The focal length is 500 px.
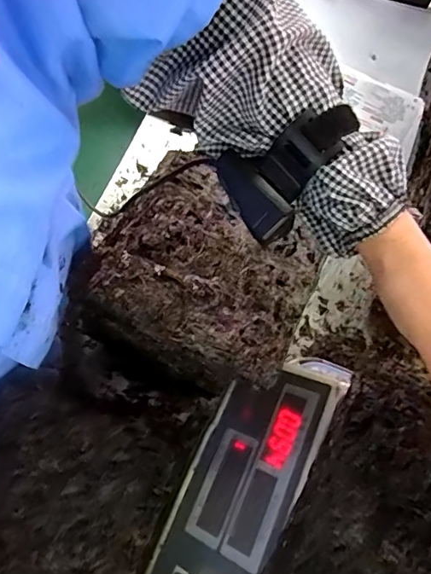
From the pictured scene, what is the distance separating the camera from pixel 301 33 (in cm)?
31.0

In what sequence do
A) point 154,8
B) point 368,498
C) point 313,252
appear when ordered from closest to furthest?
1. point 154,8
2. point 368,498
3. point 313,252

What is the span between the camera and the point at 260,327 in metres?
0.42

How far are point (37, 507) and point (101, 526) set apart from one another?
0.176 ft

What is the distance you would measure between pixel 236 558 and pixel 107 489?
0.396ft

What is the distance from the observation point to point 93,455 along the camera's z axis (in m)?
0.43

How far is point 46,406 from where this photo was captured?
17.22 inches

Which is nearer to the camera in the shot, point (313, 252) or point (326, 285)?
point (313, 252)

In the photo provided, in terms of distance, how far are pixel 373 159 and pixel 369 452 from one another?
0.21 meters

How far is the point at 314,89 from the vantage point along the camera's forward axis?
318 millimetres

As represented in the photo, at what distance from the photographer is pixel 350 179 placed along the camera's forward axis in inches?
12.22

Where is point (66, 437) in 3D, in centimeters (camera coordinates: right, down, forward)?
(-12.9, 12.7, 43.2)

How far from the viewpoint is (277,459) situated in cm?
46.1

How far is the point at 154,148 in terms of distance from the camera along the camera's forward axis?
79.3 centimetres

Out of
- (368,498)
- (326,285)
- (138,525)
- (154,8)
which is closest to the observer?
(154,8)

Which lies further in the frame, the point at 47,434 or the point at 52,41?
the point at 47,434

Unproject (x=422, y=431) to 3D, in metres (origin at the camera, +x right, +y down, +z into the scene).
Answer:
(0.151, 0.105, 0.385)

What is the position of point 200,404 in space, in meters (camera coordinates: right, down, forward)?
(-0.021, 0.152, 0.671)

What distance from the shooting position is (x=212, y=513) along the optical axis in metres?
0.46

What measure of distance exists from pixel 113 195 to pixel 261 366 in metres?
0.45

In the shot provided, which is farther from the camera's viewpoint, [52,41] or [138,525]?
[138,525]

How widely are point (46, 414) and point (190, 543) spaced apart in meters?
0.17

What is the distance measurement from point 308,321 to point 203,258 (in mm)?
331
